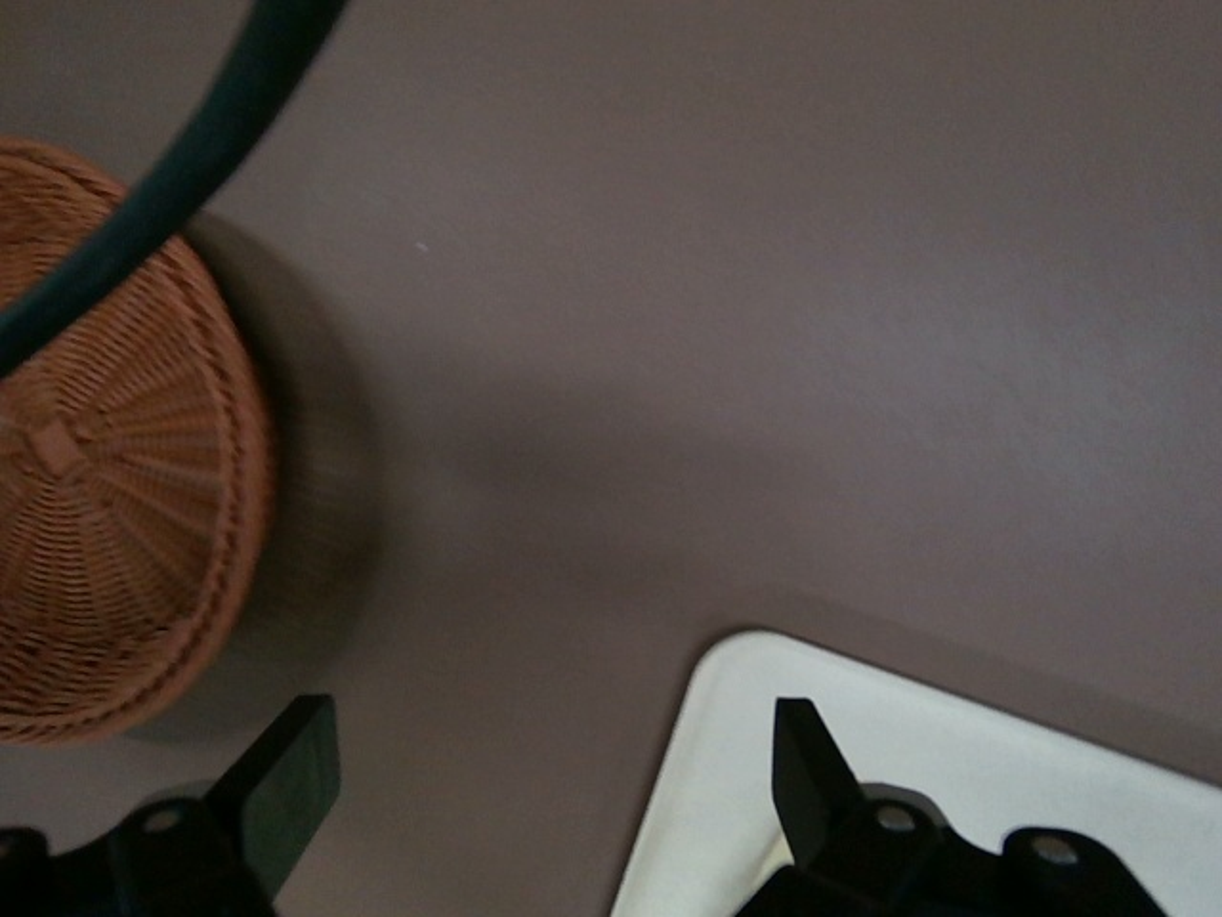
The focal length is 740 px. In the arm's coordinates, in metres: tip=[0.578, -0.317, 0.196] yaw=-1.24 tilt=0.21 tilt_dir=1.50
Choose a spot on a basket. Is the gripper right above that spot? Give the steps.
Basket: at (134, 421)
Spot straight below the gripper: (666, 544)
Offset right in the picture: about -0.273 m
Offset up in the picture: about 0.060 m
Picture right, in the arm's axes = (cos(yaw), sin(yaw)) = (cos(-1.24), sin(-1.24)) = (0.325, -0.946)
Picture up, in the arm's axes = (-sin(yaw), cos(yaw)) = (0.946, 0.325)
Move = offset right * picture right + offset up * picture up = -0.273 * (0.325, -0.946) + 0.060 * (0.946, 0.325) = (-0.032, 0.278) m
Goal = tip + move = (0.578, -0.317) + (-0.032, 0.278) = (0.546, -0.039) m
Length of the move = sqrt((-0.032)^2 + 0.278^2) = 0.280 m
Lined up (within 0.02 m)? 0.280 >= 0.02, so no
